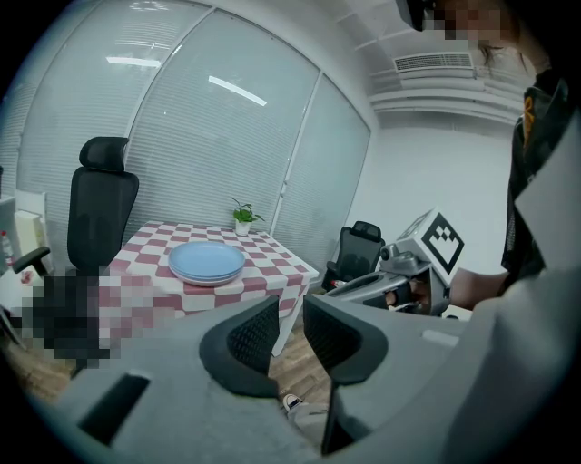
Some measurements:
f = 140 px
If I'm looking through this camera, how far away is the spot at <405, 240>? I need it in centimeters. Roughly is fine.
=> 14 centimetres
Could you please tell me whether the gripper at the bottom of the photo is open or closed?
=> The gripper is open, with a gap between its two dark jaws.
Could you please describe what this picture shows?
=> A fisheye view past a gripper's jaws shows a table with a red-and-white checkered cloth holding blue dishware and a potted plant, with black chairs nearby and a person at the right holding a device with a black-and-white square marker.
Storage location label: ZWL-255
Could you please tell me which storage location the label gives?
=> ZWL-255
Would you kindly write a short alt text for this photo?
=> Wide-angle gripper view of an office with a checkered table, black office chairs and frosted glass panels.
